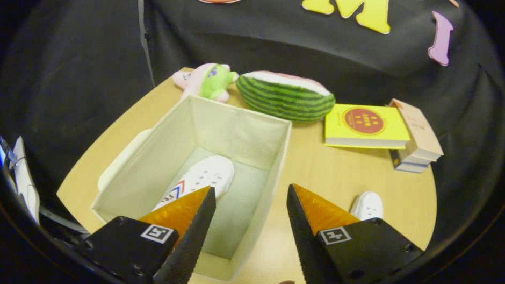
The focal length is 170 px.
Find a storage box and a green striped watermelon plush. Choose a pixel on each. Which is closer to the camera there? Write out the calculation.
Storage box: pixel (207, 128), depth ≈ 31.6 cm
Green striped watermelon plush: pixel (285, 96), depth ≈ 42.4 cm
Compare the depths: 31.6 < 42.4
Answer: storage box
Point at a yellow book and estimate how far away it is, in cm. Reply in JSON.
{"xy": [362, 126], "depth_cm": 42.8}
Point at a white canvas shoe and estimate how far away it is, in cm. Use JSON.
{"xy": [367, 207], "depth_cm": 26.3}
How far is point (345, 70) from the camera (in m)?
0.60
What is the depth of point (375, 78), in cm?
57.8
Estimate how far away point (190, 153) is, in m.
0.35
